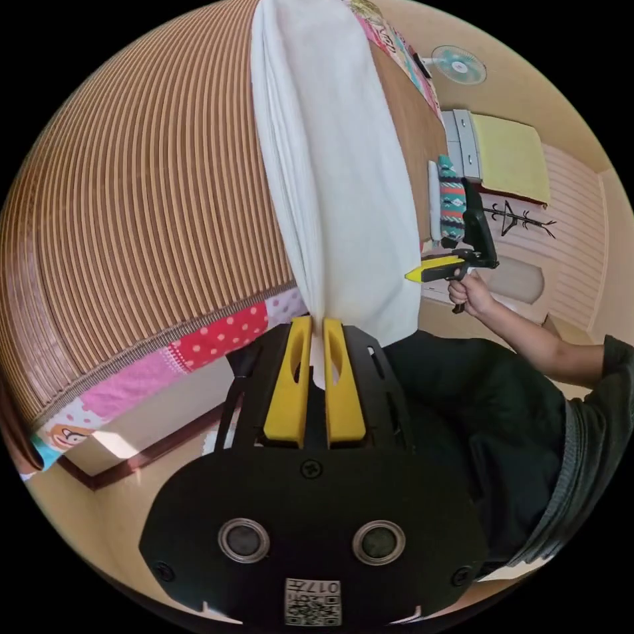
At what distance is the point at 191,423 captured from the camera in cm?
76.4

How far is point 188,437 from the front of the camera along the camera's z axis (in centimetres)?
69.6

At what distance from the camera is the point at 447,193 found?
1.766ft

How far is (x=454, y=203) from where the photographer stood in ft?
1.781

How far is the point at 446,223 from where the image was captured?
62.0 centimetres

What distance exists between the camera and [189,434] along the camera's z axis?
70.8 cm
